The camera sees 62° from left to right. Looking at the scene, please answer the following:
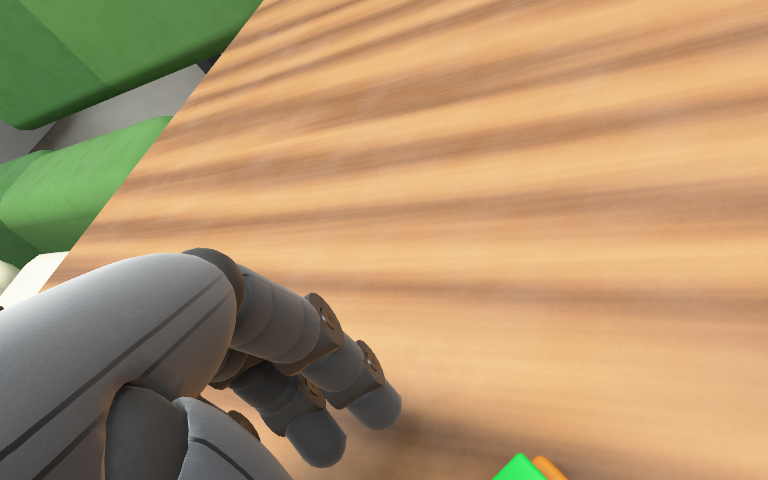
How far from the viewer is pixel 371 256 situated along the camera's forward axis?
293 millimetres

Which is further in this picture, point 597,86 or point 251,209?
point 251,209

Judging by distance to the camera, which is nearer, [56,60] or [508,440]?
[508,440]

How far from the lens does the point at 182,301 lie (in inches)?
4.19

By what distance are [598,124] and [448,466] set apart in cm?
15.2

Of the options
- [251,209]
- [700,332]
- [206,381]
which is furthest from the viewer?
[251,209]

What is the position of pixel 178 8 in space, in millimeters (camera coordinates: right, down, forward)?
(-346, -390, 1070)

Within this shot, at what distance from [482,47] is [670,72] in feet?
0.408

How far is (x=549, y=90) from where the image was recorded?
0.298m

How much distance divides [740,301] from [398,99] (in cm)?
23.8

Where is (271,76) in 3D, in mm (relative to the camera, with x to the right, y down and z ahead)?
(-93, -136, 527)

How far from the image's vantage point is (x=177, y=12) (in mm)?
1079

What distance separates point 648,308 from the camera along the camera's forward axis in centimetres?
19.7

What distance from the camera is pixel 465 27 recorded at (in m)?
0.388

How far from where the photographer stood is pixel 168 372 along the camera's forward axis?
9.4cm

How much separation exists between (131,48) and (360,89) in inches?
37.81

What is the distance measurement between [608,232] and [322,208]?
0.543 ft

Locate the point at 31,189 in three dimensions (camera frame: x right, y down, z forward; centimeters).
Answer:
(-75.4, -10.8, 136.0)

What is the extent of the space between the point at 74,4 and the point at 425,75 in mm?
1045

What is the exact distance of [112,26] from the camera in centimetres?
117.9

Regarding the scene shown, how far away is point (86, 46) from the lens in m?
1.263

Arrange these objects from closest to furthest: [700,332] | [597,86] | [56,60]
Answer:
1. [700,332]
2. [597,86]
3. [56,60]

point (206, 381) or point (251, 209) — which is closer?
point (206, 381)
